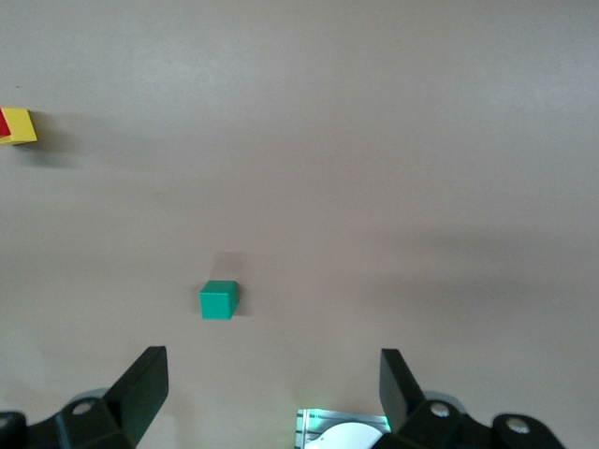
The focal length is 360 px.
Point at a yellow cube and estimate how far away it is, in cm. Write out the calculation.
Location: (23, 126)
Edges: (18, 108), (18, 143)
Apparent size = 143 − 108 = 35 px
True size ≈ 5.6 cm
Distance from the camera = focal length × true size / apparent size = 360 × 5.6 / 35 = 57.6 cm
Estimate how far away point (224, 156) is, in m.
0.573
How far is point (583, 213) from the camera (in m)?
0.561
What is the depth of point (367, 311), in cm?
62.9
